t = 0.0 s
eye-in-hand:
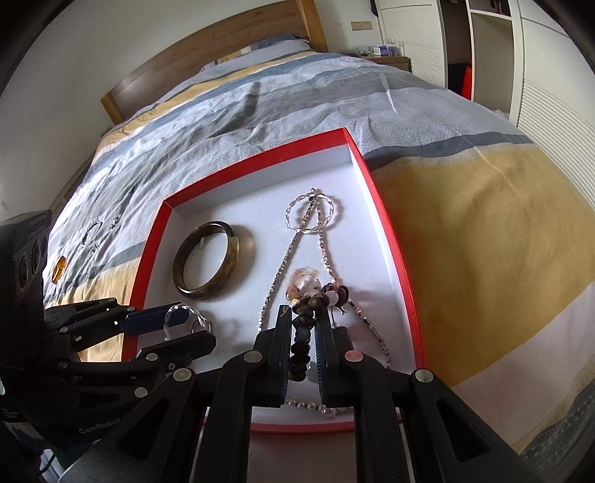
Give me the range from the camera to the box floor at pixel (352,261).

approx. 0.155 m

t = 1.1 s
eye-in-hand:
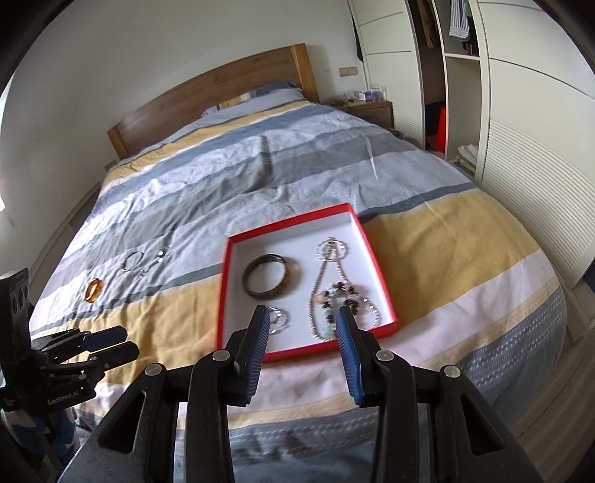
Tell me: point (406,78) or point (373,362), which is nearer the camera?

point (373,362)

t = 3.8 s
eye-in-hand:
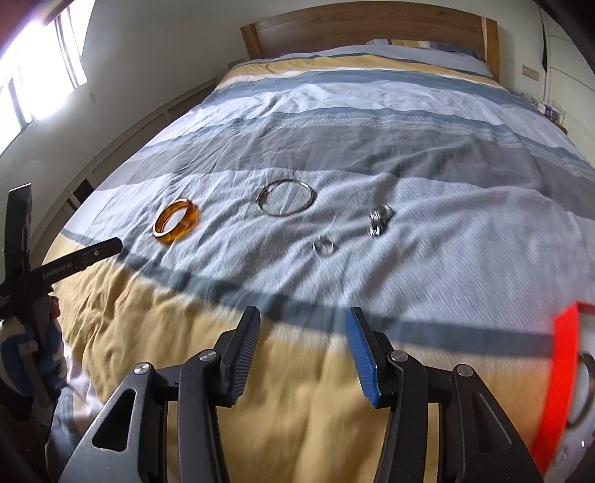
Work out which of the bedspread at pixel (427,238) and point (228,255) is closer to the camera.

the bedspread at pixel (427,238)

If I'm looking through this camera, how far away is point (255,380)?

approx. 0.151 m

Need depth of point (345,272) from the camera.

approx. 0.194 m

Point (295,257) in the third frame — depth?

approx. 0.215 m

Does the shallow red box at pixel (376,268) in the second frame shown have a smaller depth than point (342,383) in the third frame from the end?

no

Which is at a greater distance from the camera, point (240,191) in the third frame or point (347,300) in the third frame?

point (240,191) in the third frame

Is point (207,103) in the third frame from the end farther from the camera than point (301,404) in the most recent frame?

yes

